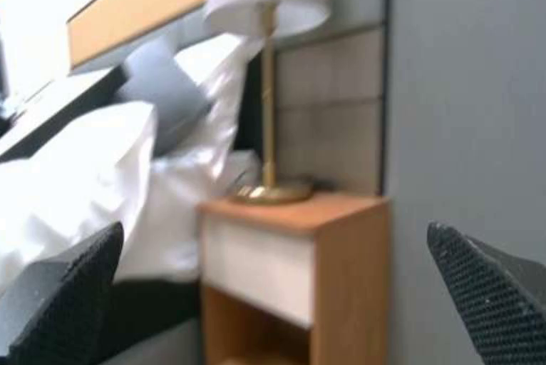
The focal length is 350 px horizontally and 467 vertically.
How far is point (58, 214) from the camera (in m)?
0.654
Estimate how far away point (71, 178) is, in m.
0.673
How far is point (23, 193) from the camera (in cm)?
61.9
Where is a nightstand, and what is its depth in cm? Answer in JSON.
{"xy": [296, 275], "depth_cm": 71.5}
